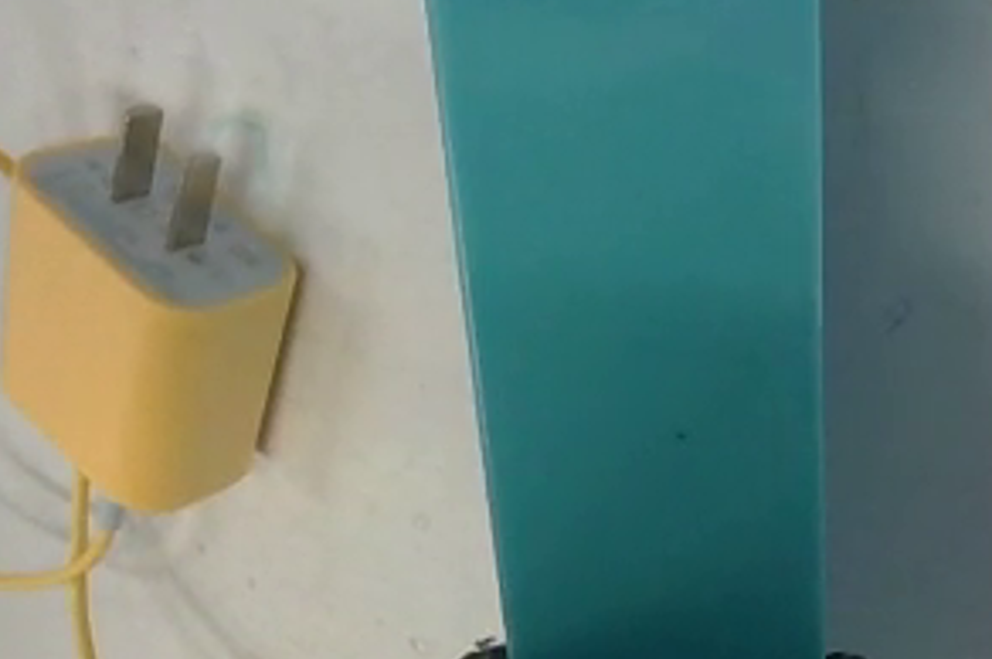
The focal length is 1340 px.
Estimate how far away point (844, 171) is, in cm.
14.7
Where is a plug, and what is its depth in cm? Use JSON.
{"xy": [144, 297], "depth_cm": 18.7}
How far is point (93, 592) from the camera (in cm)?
28.5
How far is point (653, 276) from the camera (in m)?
0.112
